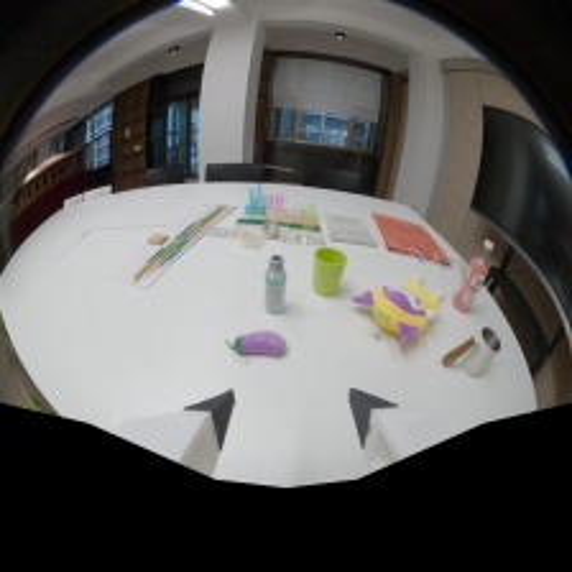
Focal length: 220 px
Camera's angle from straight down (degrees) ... 51°
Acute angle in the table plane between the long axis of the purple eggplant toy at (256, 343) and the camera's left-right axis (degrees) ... 0°
